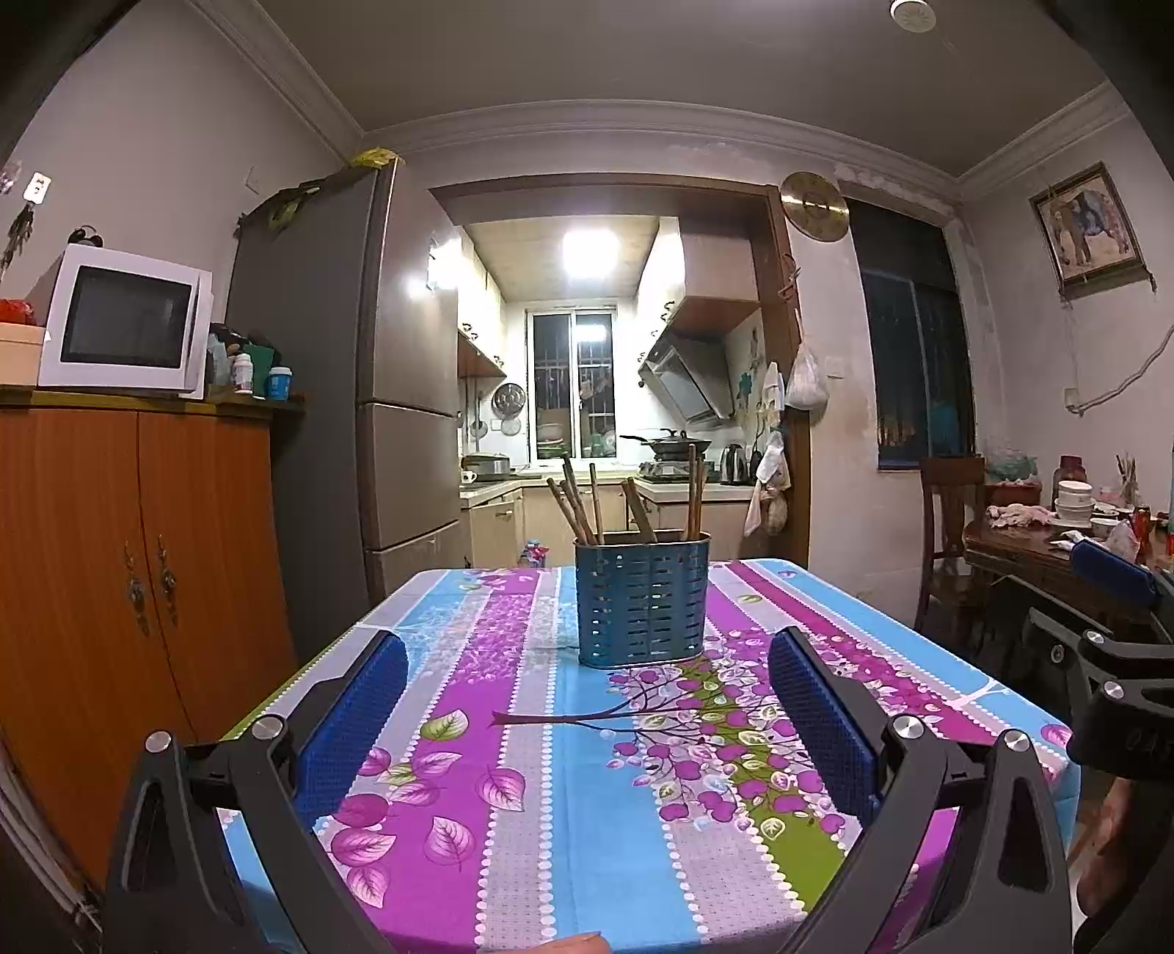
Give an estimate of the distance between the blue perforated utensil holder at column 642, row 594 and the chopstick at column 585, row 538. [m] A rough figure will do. 0.09 m
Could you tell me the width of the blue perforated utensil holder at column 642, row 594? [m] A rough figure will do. 0.14 m
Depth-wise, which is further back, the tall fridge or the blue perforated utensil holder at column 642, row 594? the tall fridge
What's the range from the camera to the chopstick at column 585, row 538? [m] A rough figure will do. 0.47 m
